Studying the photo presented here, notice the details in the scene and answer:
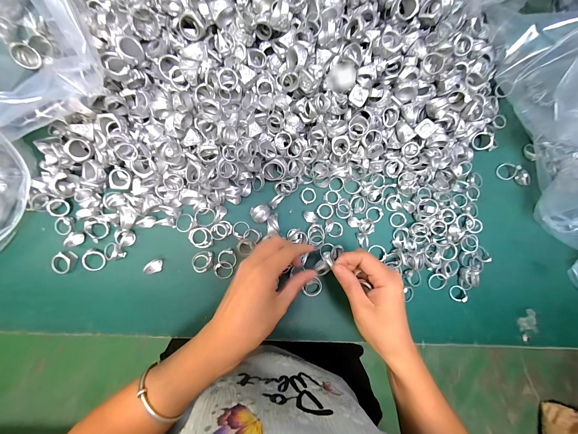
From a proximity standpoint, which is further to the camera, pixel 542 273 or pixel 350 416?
pixel 542 273

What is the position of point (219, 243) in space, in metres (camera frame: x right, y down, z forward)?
(-0.092, 0.035, 0.337)

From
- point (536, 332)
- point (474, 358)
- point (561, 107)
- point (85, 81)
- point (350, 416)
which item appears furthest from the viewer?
point (474, 358)

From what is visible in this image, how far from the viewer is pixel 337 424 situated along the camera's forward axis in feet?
0.684

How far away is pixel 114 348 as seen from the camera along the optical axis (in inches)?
40.12

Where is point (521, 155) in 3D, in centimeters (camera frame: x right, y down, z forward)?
(37.4, -9.9, 41.1)

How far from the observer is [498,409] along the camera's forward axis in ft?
3.661

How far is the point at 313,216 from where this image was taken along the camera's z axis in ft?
1.130

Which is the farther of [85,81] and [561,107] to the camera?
[561,107]

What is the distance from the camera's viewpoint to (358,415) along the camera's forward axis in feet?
0.736

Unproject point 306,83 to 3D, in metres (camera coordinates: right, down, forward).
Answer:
(0.020, -0.154, 0.295)

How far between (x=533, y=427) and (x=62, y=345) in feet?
6.548

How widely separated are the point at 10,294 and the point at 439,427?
48.2 centimetres

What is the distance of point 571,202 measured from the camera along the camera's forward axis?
0.357 meters

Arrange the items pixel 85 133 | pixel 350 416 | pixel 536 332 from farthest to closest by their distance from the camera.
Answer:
pixel 536 332 → pixel 85 133 → pixel 350 416

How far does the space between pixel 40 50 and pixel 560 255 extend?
76.7cm

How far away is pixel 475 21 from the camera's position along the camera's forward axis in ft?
1.179

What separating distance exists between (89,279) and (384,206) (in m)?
0.388

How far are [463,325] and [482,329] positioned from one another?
0.040m

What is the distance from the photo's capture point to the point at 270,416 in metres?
0.204

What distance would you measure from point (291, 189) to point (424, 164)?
0.196 metres

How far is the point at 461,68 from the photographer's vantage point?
34.6cm
